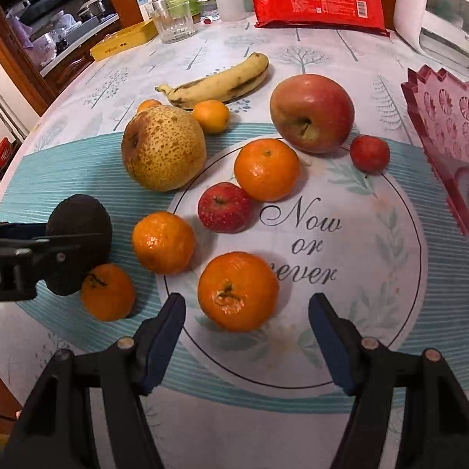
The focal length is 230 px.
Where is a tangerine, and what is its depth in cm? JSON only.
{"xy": [238, 291], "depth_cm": 11.3}
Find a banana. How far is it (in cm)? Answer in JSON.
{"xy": [219, 81], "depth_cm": 19.9}
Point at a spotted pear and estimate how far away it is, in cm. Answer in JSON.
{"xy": [164, 148], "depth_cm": 13.9}
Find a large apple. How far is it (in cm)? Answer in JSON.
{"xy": [312, 113], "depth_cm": 14.0}
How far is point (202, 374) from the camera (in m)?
0.129
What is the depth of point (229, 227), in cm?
14.8
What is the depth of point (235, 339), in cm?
13.6
